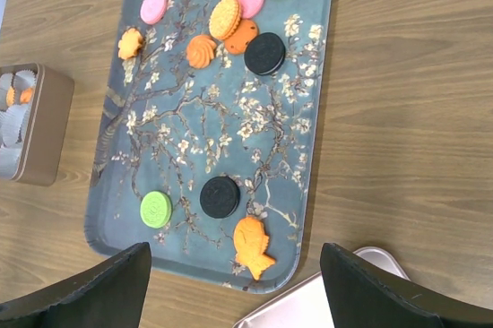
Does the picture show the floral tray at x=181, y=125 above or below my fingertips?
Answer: above
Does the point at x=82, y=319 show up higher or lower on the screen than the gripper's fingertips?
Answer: lower
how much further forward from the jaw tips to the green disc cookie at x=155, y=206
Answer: roughly 17.9 cm
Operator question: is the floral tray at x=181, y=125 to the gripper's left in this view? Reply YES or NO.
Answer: YES
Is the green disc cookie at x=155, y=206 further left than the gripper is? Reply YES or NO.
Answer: YES
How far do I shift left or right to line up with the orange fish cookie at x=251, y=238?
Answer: right 1.6 cm
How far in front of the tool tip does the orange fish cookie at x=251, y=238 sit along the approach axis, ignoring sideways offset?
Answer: roughly 10.8 cm
